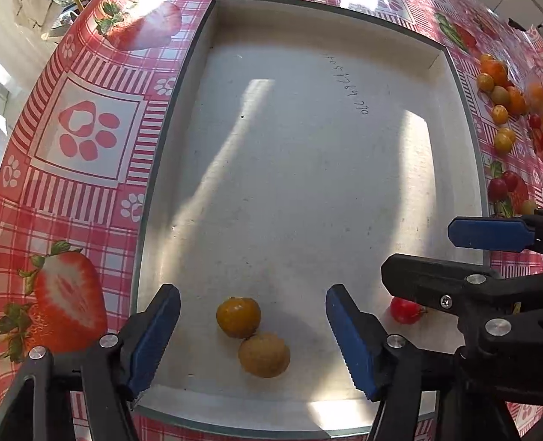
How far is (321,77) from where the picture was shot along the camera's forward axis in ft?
0.58

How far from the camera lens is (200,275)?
0.15m

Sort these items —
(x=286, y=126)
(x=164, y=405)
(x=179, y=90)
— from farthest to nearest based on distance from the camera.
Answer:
(x=286, y=126) → (x=179, y=90) → (x=164, y=405)

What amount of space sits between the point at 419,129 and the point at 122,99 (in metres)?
0.23

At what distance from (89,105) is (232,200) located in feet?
0.42

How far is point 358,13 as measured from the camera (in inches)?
6.36

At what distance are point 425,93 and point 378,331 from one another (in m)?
0.21

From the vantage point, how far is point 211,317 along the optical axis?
0.14 m

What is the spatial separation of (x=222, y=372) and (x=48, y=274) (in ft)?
0.41

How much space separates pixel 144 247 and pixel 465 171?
0.724 feet

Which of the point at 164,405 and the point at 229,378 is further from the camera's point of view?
the point at 229,378

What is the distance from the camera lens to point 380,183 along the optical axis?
0.544 ft

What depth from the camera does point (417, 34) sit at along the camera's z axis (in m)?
0.16

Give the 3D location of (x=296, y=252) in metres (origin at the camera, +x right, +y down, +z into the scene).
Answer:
(0.015, 0.019, 0.153)

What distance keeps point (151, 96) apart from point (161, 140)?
70mm

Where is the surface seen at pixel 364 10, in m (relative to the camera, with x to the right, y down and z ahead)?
(0.109, -0.233, 0.213)

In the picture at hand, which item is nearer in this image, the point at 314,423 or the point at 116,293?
the point at 314,423

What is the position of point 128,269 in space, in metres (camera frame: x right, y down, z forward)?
(-0.088, 0.030, 0.144)

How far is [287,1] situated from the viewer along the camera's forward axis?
0.16 metres

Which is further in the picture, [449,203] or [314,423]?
[449,203]

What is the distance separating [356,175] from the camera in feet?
0.54

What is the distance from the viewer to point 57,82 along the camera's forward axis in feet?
0.37

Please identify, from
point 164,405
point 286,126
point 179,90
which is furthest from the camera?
point 286,126
